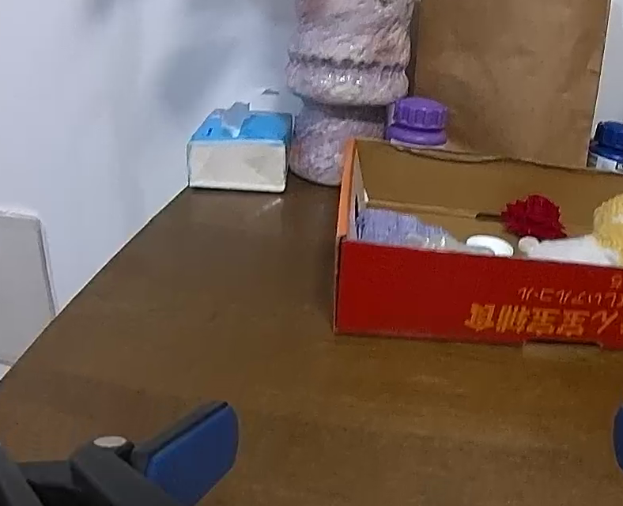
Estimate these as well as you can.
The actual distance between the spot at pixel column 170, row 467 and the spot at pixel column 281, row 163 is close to 500 mm.
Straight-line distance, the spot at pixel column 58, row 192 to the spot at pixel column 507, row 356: 733 mm.
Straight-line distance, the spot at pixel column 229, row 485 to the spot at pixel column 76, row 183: 684 mm.
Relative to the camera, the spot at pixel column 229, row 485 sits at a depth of 272 mm.
